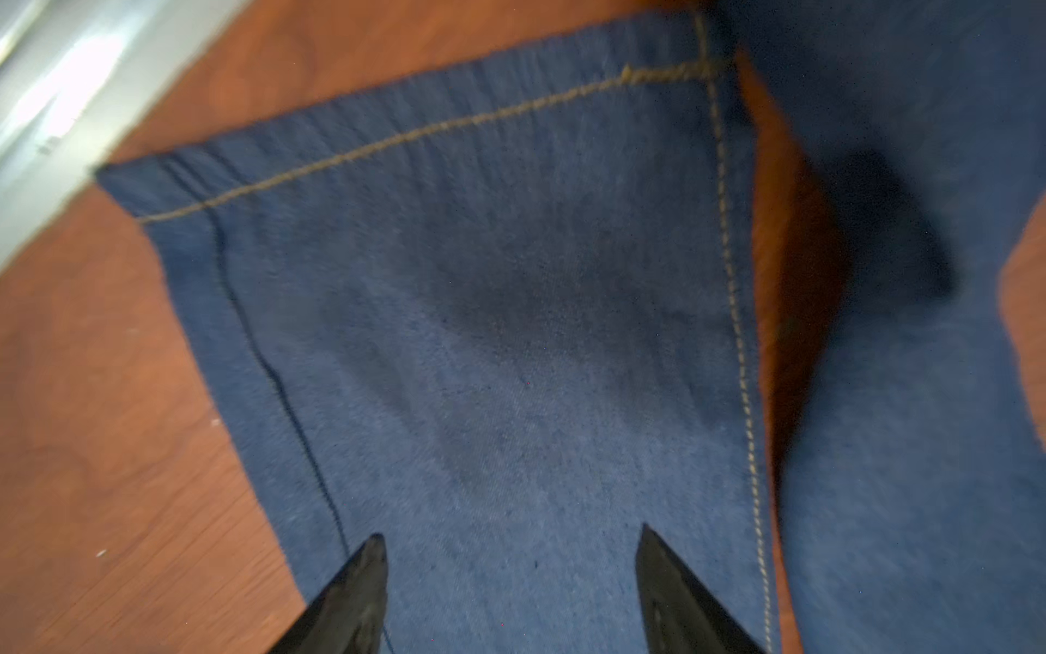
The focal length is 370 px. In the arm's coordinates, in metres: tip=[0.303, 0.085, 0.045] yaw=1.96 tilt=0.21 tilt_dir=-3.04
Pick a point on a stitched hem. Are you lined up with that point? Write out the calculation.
Stitched hem: at (706, 69)
Going straight down, the gripper lands at: (505, 468)
Offset right in the image: about 0.055 m
Offset up in the image: about 0.113 m
Image right, in the arm's axes = (cos(yaw), sin(yaw)) = (cos(1.96), sin(1.96)) = (-0.379, 0.925)
Image up, in the arm's axes = (-sin(yaw), cos(yaw)) = (-0.925, -0.379)
Move = offset right * image right + offset up * image up = 0.055 * (-0.379, 0.925) + 0.113 * (-0.925, -0.379) = (-0.125, 0.008) m
Target = tip + move = (0.303, 0.085) + (-0.125, 0.008) = (0.178, 0.093) m
Distance to move = sqrt((-0.125)^2 + 0.008^2) = 0.125 m
Lined up (within 0.02 m)? 0.125 >= 0.02, so no
